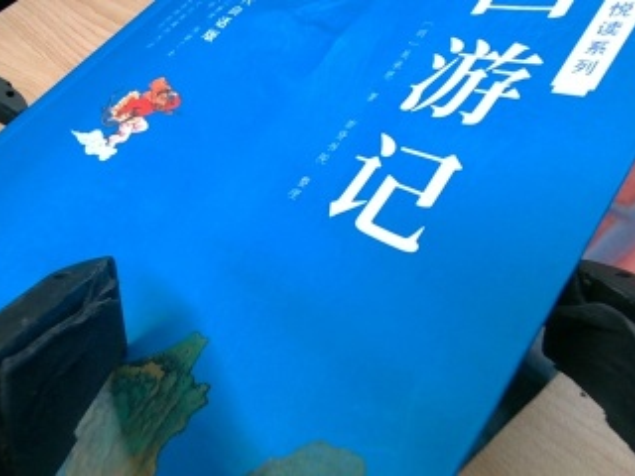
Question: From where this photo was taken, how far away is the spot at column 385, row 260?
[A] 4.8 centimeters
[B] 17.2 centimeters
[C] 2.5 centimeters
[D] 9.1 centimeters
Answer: D

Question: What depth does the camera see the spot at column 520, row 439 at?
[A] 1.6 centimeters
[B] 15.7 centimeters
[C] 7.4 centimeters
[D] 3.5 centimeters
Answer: B

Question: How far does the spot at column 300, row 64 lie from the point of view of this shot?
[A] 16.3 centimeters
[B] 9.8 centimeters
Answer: A

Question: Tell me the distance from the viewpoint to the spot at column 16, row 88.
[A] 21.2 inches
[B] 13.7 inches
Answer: B

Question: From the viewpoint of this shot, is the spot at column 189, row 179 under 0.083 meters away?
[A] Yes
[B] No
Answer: B

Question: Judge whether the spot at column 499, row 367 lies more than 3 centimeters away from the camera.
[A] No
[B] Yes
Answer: B

